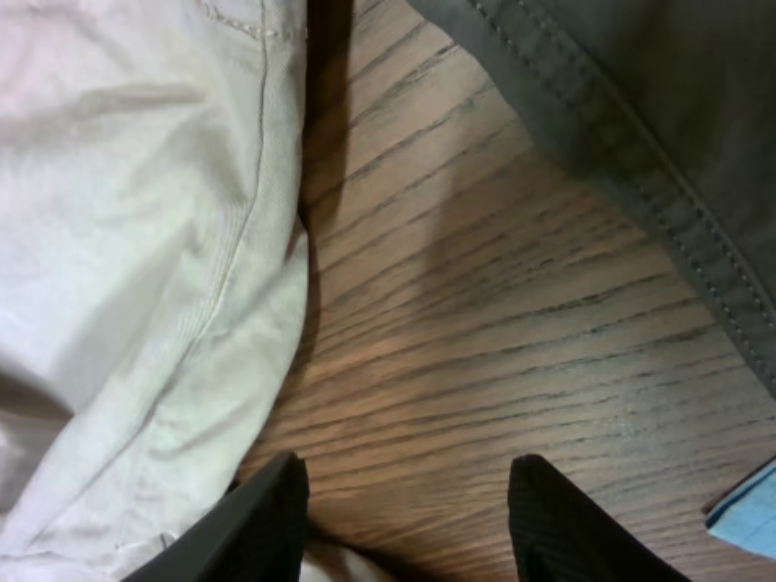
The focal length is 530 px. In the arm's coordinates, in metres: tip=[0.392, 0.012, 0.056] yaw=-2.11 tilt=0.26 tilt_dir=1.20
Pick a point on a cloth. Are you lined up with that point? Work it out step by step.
Cloth: pixel (99, 243)
Going straight down, the gripper lands at: (464, 313)
Gap right in the picture: about -0.120 m
Gap up in the picture: about 0.010 m
Picture right, in the arm's axes = (cos(yaw), sin(yaw)) = (cos(-2.11), sin(-2.11)) = (-0.513, -0.858)
Picture up, in the arm's axes = (-sin(yaw), cos(yaw)) = (0.858, -0.513)
Move = gap right * picture right + gap up * picture up = -0.120 * (-0.513, -0.858) + 0.010 * (0.858, -0.513) = (0.070, 0.098) m
Target = tip + move = (0.392, 0.012) + (0.070, 0.098) = (0.462, 0.110) m
Distance to move = sqrt(0.070^2 + 0.098^2) = 0.120 m
Lined up (within 0.02 m)? 0.120 >= 0.02, so no
